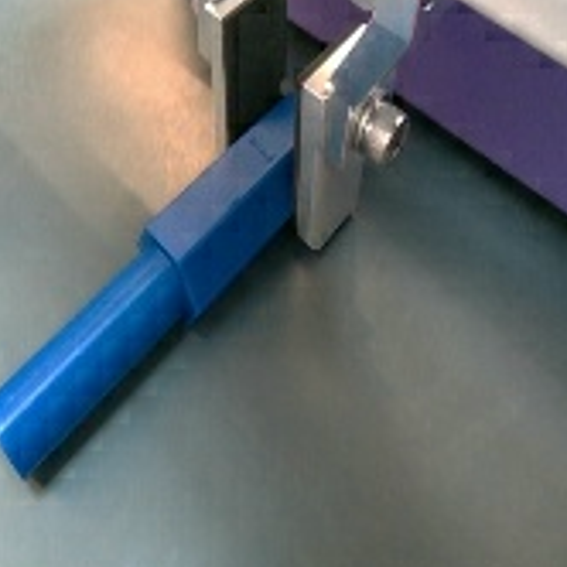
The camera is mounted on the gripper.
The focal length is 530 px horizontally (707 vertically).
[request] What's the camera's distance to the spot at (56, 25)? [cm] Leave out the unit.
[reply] 18
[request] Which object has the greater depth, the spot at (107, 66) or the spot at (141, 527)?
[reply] spot at (107, 66)
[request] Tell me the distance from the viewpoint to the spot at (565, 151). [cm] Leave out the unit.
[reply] 14
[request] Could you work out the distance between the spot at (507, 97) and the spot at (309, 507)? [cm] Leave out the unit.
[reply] 10
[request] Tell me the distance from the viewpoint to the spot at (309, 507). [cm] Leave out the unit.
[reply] 11
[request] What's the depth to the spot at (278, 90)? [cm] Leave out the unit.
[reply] 16
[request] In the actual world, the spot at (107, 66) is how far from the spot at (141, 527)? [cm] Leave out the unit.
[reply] 12
